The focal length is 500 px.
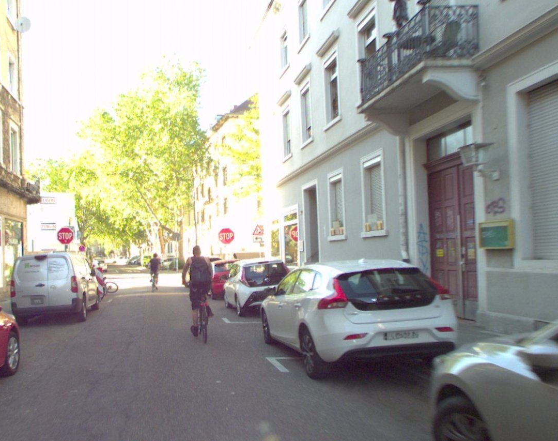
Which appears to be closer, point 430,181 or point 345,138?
point 430,181

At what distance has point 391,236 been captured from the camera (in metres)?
13.1

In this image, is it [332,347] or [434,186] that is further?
[434,186]

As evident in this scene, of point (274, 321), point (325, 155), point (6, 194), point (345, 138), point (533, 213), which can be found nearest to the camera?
point (274, 321)

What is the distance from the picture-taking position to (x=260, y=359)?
298 inches

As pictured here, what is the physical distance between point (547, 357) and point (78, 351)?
6.72m

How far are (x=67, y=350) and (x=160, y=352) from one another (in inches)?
67.0

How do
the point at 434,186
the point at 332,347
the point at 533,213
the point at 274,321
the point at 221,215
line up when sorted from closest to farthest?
1. the point at 332,347
2. the point at 274,321
3. the point at 533,213
4. the point at 434,186
5. the point at 221,215

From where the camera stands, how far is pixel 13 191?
19109mm

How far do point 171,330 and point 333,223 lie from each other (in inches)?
317

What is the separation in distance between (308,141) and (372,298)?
1337cm

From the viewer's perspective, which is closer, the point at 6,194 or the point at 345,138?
the point at 345,138

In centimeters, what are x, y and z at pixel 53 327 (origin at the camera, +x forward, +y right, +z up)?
(1089, -533, -248)

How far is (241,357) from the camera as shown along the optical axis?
7680 mm

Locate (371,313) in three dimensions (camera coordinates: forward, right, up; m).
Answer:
(6.22, 0.99, -1.08)

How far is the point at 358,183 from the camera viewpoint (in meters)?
14.9

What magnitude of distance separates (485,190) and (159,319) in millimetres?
7222

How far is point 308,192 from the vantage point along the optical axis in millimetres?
19944

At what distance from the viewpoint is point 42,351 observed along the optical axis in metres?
7.80

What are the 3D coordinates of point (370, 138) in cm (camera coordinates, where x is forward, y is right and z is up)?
(1416, 215, 205)

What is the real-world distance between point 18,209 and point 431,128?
56.0 feet

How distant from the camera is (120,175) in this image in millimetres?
47009

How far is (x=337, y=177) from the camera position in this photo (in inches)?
650
